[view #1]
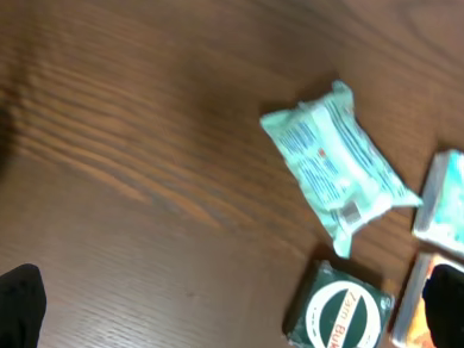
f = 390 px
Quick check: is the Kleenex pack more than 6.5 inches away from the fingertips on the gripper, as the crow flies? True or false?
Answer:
true
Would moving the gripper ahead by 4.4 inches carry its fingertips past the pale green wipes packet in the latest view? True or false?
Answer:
false
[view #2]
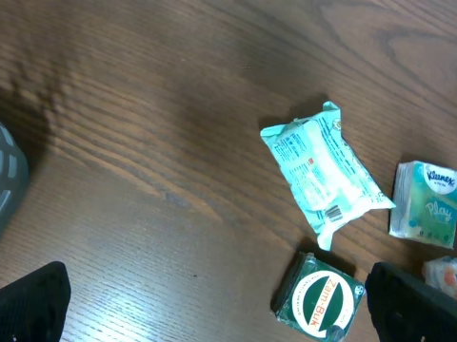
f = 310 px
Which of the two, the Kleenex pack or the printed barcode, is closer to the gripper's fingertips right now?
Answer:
the printed barcode
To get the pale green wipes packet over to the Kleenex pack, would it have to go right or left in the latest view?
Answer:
right
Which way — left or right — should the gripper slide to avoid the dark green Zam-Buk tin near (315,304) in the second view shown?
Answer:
left
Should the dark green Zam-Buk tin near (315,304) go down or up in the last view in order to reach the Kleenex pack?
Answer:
up
